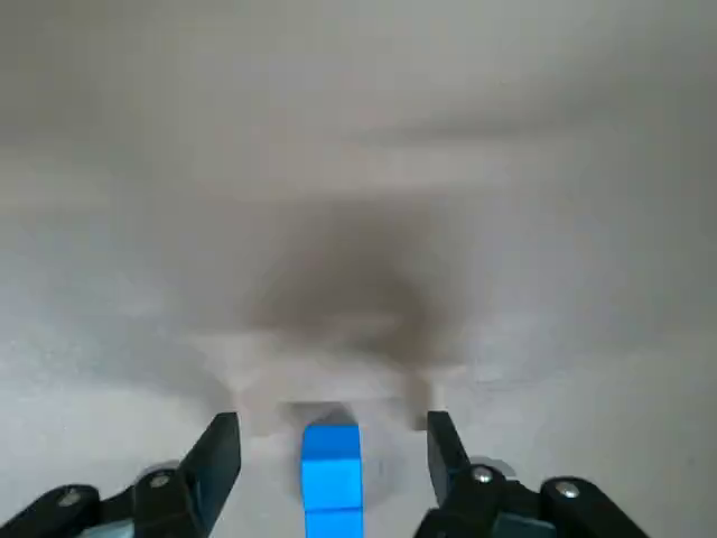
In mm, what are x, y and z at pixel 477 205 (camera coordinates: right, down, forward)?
(38, -21, 142)

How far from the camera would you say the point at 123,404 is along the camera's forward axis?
153 millimetres

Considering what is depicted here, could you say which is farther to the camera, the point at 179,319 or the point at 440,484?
the point at 179,319

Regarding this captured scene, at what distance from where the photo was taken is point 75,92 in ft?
0.429

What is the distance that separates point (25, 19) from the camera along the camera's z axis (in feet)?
0.414

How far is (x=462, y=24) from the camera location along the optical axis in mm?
129

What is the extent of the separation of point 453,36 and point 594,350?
116 mm

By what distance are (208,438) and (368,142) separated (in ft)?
0.330

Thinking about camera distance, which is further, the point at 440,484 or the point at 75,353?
the point at 75,353

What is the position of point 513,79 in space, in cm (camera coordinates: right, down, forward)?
(4.7, -5.9, 13.3)

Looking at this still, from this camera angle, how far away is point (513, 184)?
0.140 metres

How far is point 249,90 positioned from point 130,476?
14.3cm

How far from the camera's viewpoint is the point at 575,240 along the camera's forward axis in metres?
0.145

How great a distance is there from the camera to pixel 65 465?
0.157 metres

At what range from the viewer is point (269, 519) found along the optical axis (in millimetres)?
165

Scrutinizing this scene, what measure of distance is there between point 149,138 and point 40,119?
33mm

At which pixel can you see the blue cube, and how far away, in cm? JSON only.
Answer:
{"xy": [331, 469], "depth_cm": 13.9}
